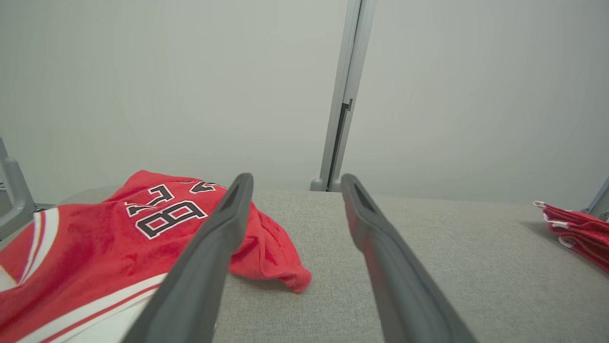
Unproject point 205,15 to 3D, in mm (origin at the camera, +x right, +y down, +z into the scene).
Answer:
(-242, -367, 563)

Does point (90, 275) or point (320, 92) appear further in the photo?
point (320, 92)

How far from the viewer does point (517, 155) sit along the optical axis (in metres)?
0.771

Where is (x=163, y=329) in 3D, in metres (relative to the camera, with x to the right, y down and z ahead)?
(-0.030, 0.035, 0.048)

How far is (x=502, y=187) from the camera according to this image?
0.824 m

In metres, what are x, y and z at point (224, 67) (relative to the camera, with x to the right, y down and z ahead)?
(-0.211, -0.256, 0.613)

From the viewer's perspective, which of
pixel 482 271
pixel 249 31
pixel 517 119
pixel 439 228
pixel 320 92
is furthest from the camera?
pixel 517 119

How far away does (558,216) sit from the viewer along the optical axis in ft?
1.192

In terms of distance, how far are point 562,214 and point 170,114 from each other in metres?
0.881

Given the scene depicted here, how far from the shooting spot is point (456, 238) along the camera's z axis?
13.67 inches

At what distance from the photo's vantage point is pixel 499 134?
2.419ft

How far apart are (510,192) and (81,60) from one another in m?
1.418

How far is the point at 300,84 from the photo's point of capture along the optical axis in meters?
0.644

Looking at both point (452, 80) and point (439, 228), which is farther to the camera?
point (452, 80)

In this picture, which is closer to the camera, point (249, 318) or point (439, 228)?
point (249, 318)

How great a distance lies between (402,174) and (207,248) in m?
0.795

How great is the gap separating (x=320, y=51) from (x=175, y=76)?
39.2 centimetres

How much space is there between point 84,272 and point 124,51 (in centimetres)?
60.1

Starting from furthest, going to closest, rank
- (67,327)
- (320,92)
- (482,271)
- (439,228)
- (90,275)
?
(320,92)
(439,228)
(482,271)
(90,275)
(67,327)

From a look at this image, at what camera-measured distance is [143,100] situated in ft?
2.071

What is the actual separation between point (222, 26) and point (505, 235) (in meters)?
0.736

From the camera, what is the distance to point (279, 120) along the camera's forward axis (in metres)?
0.680

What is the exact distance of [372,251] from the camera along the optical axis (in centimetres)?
7.2
